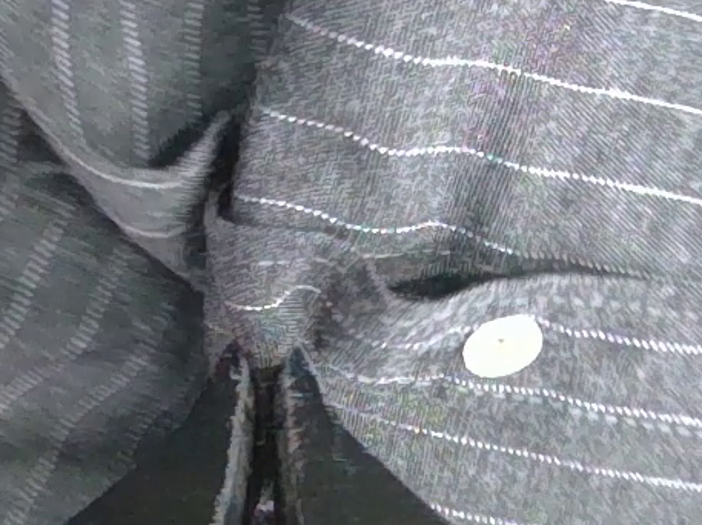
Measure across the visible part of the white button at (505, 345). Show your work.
True span ~ 1.3 cm
Endpoints: (463, 360), (540, 334)
Span in the image = sqrt((540 - 463)**2 + (360 - 334)**2) = 81 px
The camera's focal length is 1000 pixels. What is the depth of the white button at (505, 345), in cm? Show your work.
Depth = focal length * true span / span in the image = 1000 * 1.3 / 81 = 16.0 cm
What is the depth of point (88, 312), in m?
0.160
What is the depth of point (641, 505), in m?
0.168
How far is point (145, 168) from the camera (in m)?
0.142
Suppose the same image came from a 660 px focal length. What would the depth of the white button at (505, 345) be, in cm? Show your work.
Depth = focal length * true span / span in the image = 660 * 1.3 / 81 = 10.6 cm
